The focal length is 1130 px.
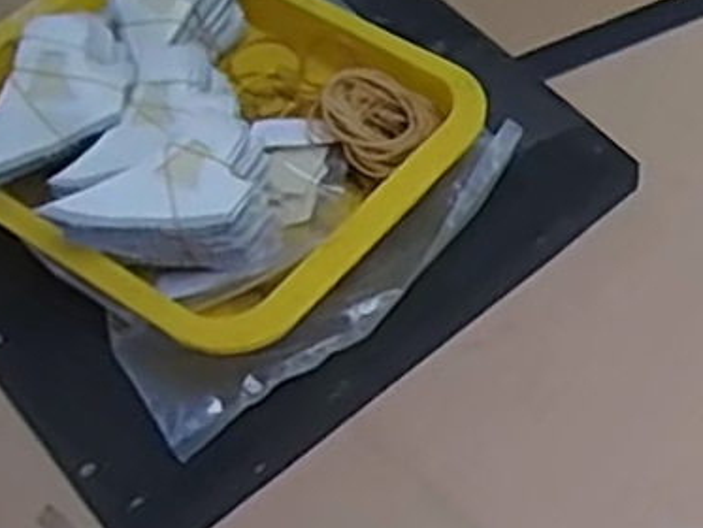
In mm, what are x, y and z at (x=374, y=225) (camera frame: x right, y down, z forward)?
(13, -19, 549)

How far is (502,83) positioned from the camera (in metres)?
0.650

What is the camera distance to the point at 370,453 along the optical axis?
0.552 meters

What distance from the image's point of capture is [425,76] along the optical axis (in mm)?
591

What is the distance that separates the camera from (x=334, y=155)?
23.24 inches

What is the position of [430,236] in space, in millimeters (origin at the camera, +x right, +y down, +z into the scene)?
(40, -13, 559)

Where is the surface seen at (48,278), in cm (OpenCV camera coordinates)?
(-13.6, 0.5, 58.8)

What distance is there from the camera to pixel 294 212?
59.6 centimetres

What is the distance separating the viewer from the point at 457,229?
22.19 inches

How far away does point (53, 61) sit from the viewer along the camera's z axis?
566 mm

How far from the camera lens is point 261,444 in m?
0.545

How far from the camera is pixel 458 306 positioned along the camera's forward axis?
22.54 inches
